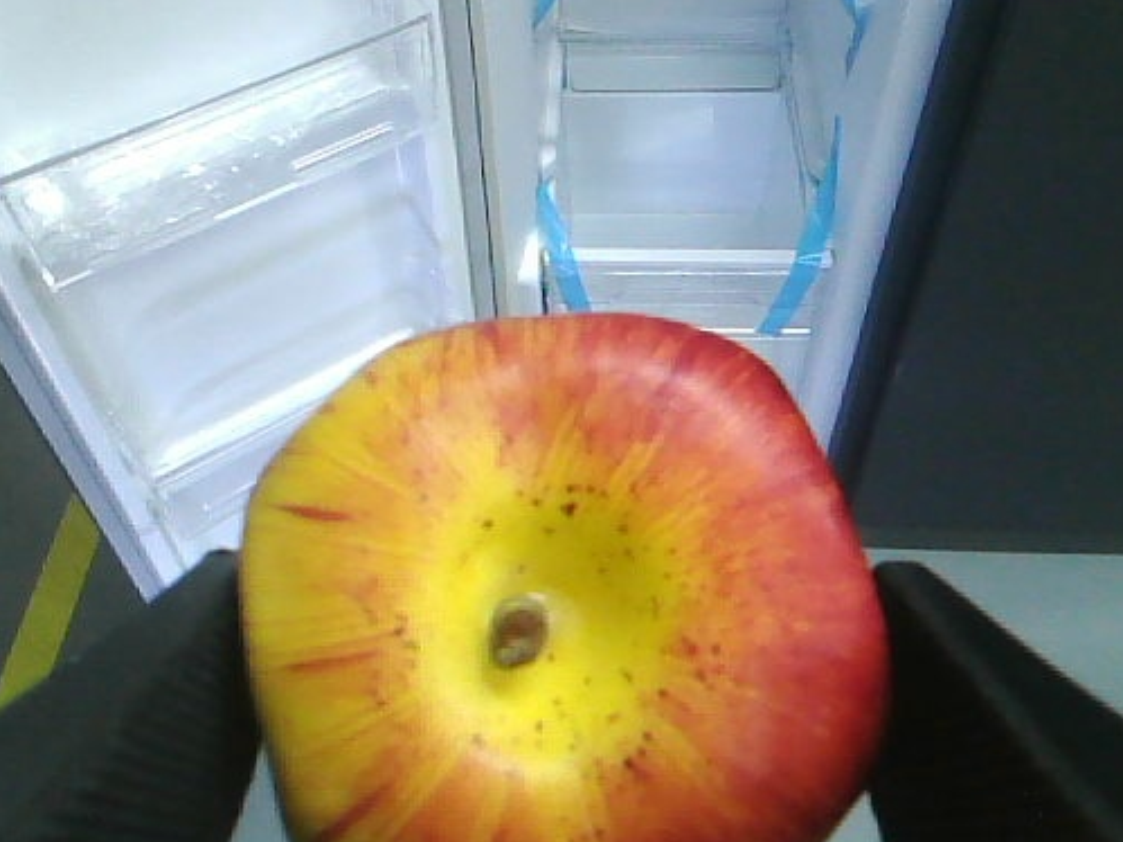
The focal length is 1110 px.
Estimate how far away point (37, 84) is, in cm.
63.2
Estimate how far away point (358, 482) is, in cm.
10.5
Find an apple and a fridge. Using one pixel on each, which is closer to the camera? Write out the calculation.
Apple: pixel (566, 620), depth ≈ 10.5 cm
Fridge: pixel (230, 122), depth ≈ 65.7 cm
Comparison: 10.5 < 65.7
Closer: apple
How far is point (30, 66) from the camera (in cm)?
62.5
